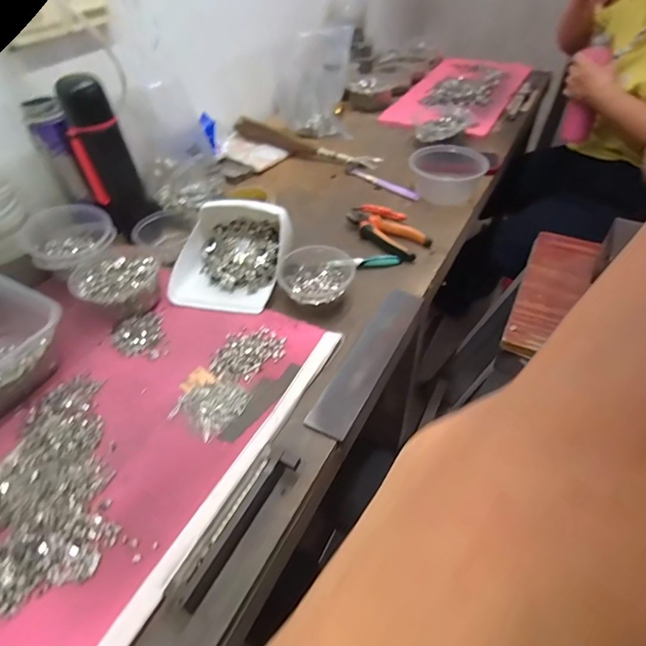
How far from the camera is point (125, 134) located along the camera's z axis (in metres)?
0.683

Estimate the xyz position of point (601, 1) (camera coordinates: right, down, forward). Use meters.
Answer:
(0.613, -0.708, 0.898)

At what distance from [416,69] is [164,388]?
1.172m

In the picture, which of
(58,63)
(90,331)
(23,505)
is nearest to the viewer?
(23,505)

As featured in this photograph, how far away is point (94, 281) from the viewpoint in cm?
54.7

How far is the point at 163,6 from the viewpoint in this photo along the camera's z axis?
2.862 ft

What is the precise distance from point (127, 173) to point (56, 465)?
45.3 centimetres

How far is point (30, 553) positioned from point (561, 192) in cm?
125.5

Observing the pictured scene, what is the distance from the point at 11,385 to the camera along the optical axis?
1.473 ft

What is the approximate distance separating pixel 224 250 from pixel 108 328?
195mm

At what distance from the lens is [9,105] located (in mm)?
608

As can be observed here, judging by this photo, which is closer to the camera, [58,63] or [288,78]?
[58,63]

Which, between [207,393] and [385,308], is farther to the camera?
[385,308]

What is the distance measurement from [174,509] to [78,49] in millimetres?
705

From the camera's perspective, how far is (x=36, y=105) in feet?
1.928

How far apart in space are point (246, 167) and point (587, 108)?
781mm

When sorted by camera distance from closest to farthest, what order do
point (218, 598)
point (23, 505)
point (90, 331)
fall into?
point (218, 598), point (23, 505), point (90, 331)

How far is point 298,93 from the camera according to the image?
0.953 m

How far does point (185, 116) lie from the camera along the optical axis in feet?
2.183

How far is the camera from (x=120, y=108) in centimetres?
65.5

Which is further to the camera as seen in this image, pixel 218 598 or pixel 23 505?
pixel 23 505

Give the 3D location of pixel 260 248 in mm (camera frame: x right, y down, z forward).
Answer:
(-94, -111, 610)

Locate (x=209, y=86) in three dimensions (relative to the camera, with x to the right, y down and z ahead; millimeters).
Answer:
(-272, -567, 976)
